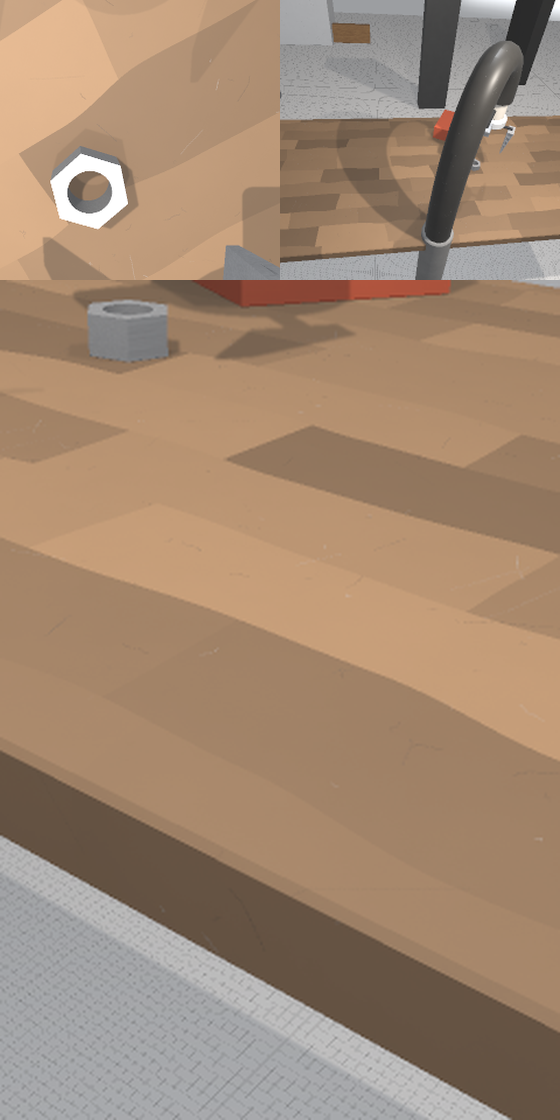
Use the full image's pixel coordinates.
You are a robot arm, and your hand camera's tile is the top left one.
From the viewpoint of this photo, the nut at column 93, row 207 is 20.8 cm away.
The actual distance between the point at column 279, row 233 and the nut at column 93, row 207 is close to 12.1 cm.
Between the point at column 164, row 68 and the point at column 279, row 233, the greater distance from the camera belongs to the point at column 279, row 233.
Along the camera's viewing axis, the point at column 8, row 257 is 21.8 cm out.
In this photo, of the point at column 272, row 240 and the point at column 4, row 92, the one closer to the camera is the point at column 4, row 92.
The distance from the camera to the point at column 45, row 279 comes out to 22.5 cm.
